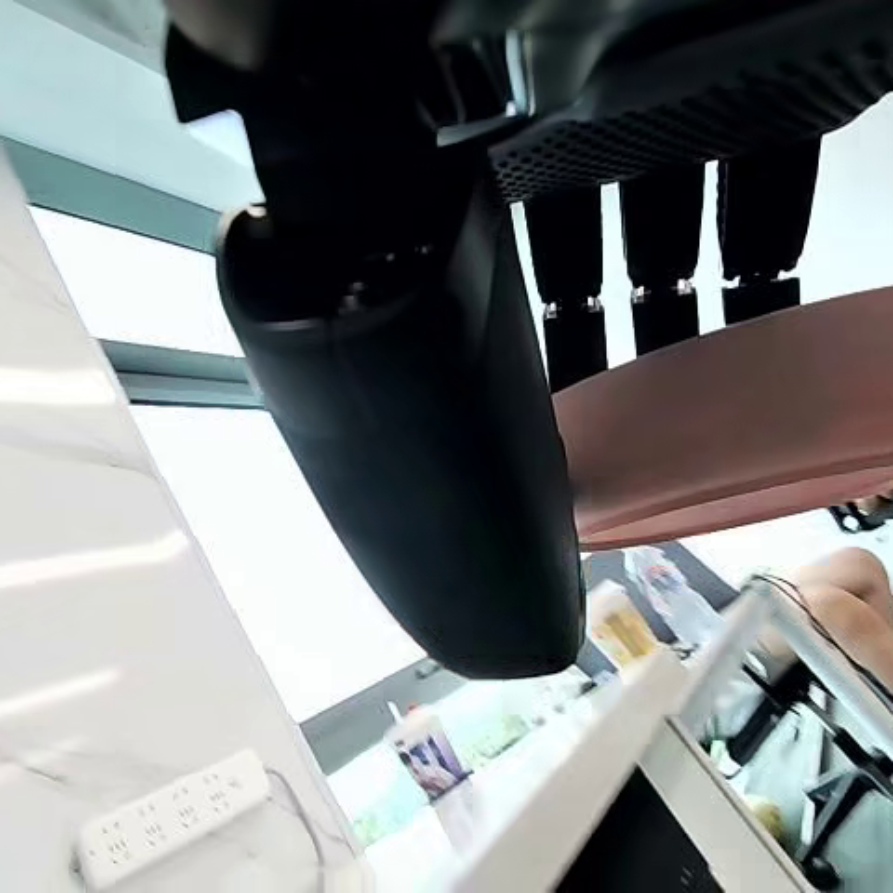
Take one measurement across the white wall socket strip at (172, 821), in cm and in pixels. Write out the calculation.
True size: about 6.8 cm
Endpoints: (157, 790), (184, 845)
Size in the image = sqrt((184 - 157)^2 + (845 - 790)^2) = 61 px
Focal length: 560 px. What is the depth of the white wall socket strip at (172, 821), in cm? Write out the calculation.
Depth = focal length * true size / size in the image = 560 * 6.8 / 61 = 62.4 cm
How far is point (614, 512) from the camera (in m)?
0.101
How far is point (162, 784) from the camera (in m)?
0.658
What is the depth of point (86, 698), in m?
0.660
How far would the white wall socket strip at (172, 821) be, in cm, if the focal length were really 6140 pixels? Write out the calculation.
Depth = focal length * true size / size in the image = 6140 * 6.8 / 61 = 684.5 cm
